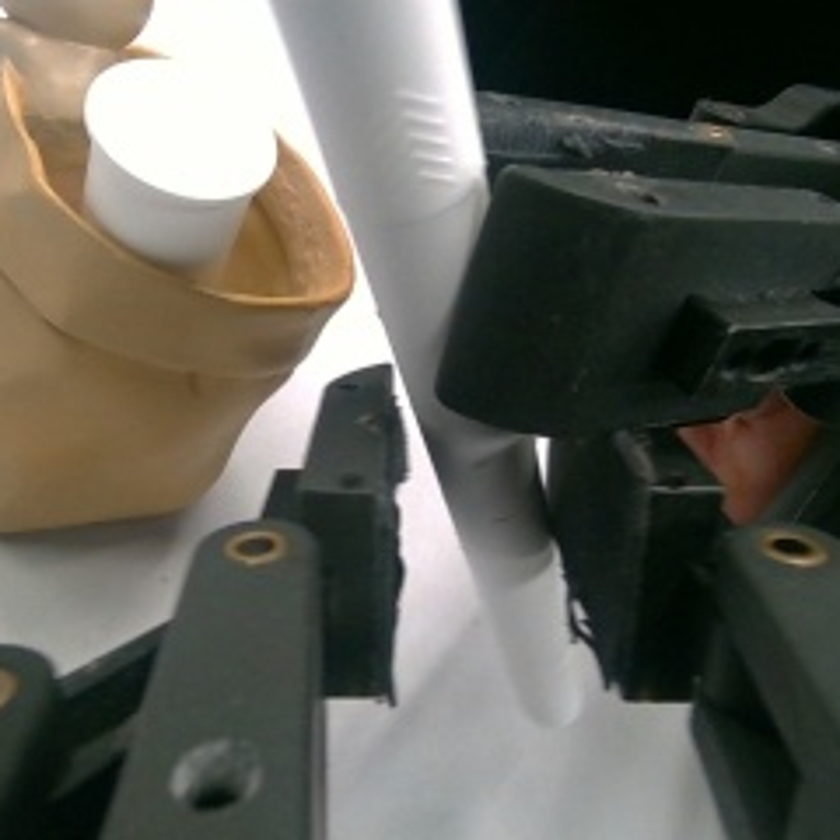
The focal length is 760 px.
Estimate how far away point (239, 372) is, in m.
0.137
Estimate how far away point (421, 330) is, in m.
0.070
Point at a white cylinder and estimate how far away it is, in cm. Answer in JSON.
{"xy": [180, 162], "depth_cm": 10.5}
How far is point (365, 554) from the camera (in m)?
0.083
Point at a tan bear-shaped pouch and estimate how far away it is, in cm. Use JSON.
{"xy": [92, 365], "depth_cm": 12.5}
